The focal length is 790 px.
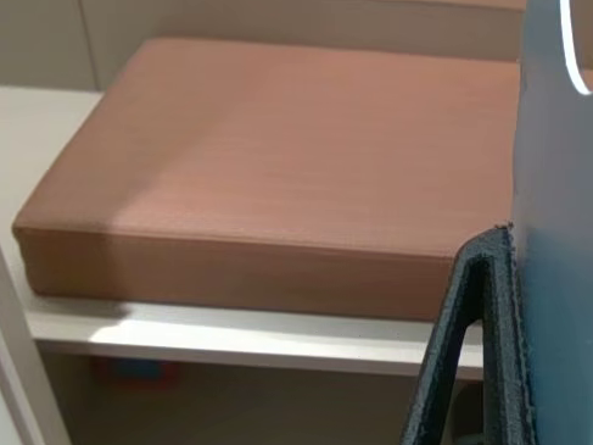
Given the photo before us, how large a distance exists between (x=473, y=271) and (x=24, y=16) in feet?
3.807

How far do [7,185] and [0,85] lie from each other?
0.838 ft

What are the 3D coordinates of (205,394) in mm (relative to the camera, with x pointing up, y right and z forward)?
(-260, -132, 1208)

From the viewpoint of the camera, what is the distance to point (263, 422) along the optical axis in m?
1.160

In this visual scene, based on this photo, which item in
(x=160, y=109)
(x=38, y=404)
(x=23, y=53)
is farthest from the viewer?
(x=23, y=53)

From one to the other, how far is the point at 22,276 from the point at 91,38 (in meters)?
0.437

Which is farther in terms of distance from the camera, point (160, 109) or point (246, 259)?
point (160, 109)

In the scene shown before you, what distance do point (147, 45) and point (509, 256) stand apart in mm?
1033

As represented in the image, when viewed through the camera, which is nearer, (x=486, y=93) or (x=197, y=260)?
(x=197, y=260)

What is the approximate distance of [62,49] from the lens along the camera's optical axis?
1197mm

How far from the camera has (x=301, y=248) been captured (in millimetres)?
761

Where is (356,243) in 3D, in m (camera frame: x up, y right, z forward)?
(-0.021, 0.059, 0.753)

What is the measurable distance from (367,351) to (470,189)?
204 mm

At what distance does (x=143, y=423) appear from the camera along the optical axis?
117.2cm

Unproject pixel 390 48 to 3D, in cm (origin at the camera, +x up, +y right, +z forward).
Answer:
(23.8, 13.4, 110.4)

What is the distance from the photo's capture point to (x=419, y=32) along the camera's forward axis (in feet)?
3.559

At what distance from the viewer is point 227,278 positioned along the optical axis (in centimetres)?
79.5

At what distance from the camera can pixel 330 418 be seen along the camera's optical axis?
1.162 m

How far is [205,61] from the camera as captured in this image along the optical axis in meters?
1.066

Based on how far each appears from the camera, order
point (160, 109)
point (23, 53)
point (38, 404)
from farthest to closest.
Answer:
1. point (23, 53)
2. point (160, 109)
3. point (38, 404)

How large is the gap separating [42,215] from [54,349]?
129 millimetres

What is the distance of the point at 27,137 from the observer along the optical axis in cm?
112.5
